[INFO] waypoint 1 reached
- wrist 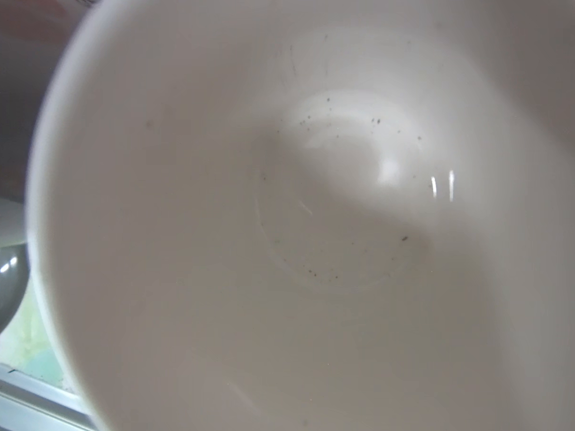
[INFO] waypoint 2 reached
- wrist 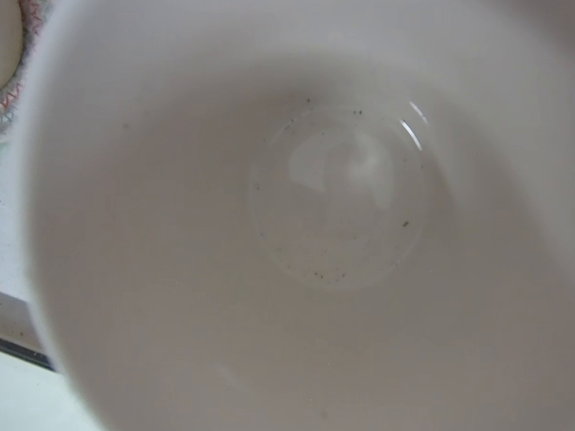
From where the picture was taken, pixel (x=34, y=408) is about 0.198 m away.
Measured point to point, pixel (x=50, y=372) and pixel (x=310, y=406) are 0.180 m apart.
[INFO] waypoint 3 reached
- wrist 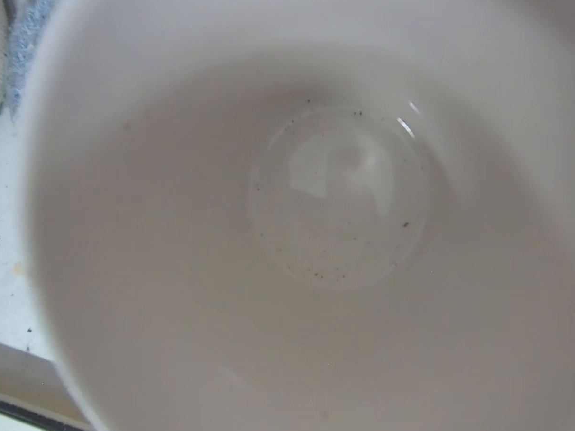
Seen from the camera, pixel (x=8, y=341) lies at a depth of 0.176 m.
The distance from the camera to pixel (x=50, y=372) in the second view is 0.192 m.
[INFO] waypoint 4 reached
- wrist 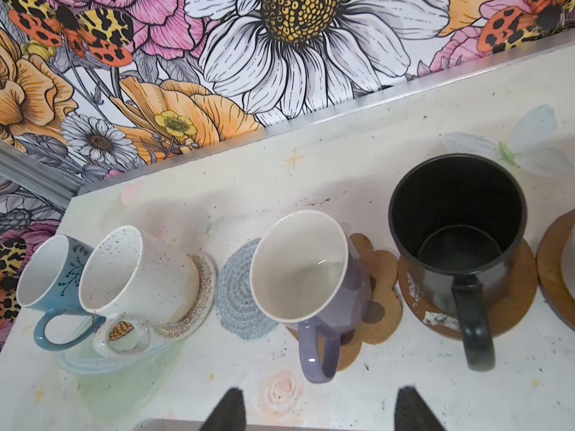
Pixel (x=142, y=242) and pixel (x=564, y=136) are 0.427 m apart.
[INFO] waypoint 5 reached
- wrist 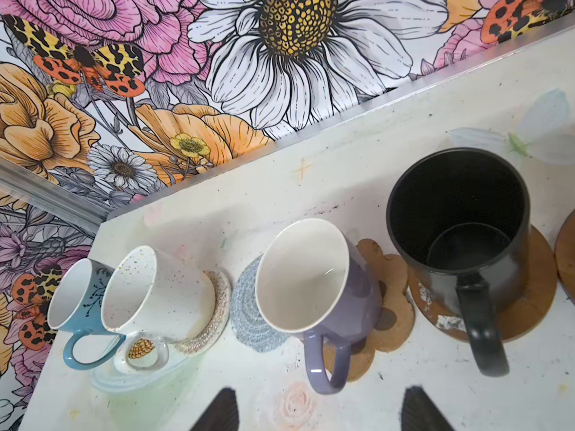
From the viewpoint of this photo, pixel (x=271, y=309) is 0.261 m away.
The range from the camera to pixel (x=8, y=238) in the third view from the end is 0.170 m.
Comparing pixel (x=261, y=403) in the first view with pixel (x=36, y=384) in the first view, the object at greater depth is pixel (x=36, y=384) in the first view.
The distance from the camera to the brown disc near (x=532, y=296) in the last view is 0.215 m.
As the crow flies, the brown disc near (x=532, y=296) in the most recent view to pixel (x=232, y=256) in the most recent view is 0.342 m.
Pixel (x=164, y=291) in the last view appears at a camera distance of 0.348 m.
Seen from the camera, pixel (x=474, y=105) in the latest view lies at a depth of 0.327 m.
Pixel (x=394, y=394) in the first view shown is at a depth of 0.073 m.
